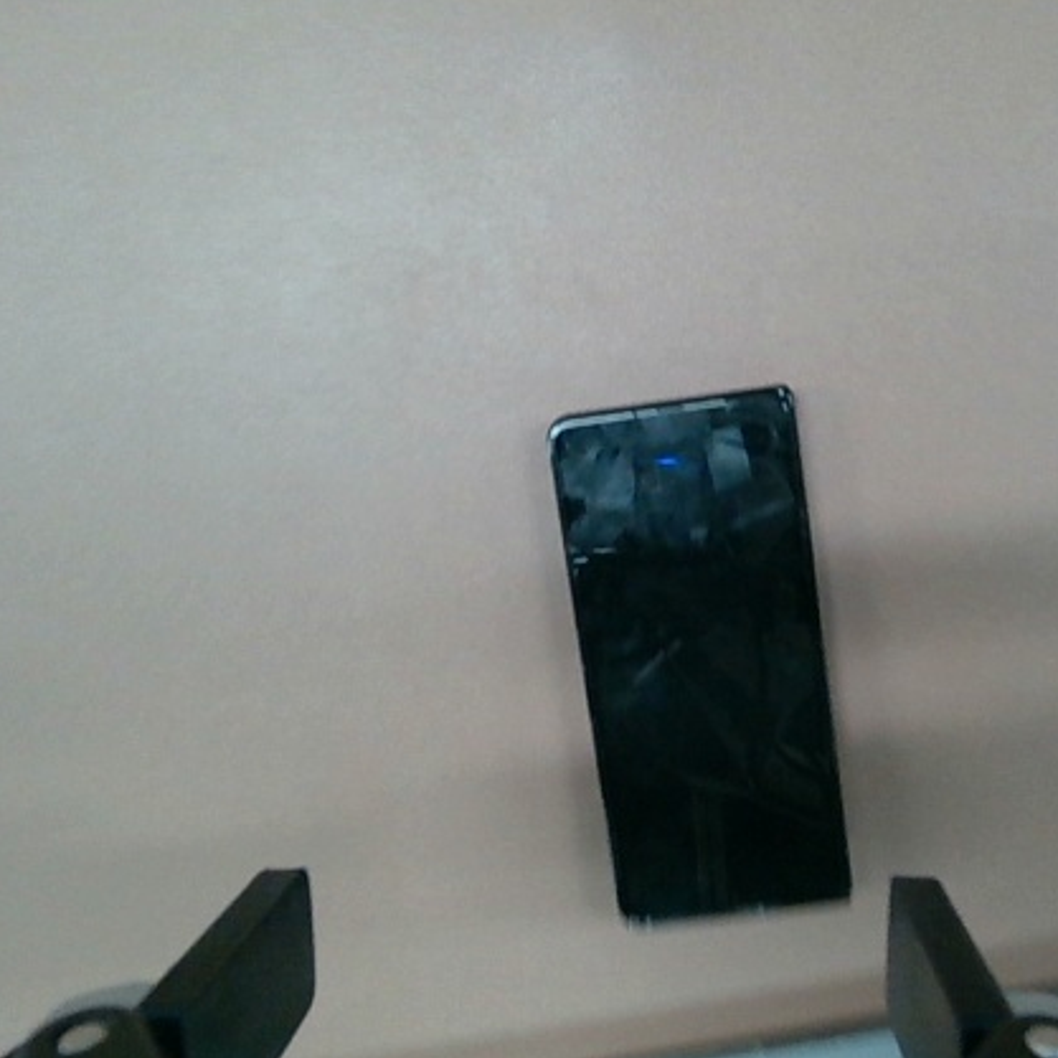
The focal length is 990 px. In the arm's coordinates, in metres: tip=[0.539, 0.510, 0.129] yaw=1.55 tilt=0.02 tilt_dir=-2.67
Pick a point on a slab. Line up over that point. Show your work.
Slab: at (698, 653)
Going straight down, the gripper lands at: (636, 707)
Offset right in the picture ~ 0.019 m
Offset up in the picture ~ 0.015 m
Picture right, in the arm's axes = (cos(yaw), sin(yaw)) = (cos(1.55), sin(1.55)) = (0.021, 1.000)
Picture up, in the arm's axes = (-sin(yaw), cos(yaw)) = (-1.000, 0.021)
Move = offset right * picture right + offset up * picture up = 0.019 * (0.021, 1.000) + 0.015 * (-1.000, 0.021) = (-0.015, 0.019) m
Goal = tip + move = (0.539, 0.510) + (-0.015, 0.019) = (0.524, 0.529) m
Length of the move = sqrt((-0.015)**2 + 0.019**2) = 0.024 m
Lined up before moving (within 0.02 m)? 0.024 >= 0.02, so no
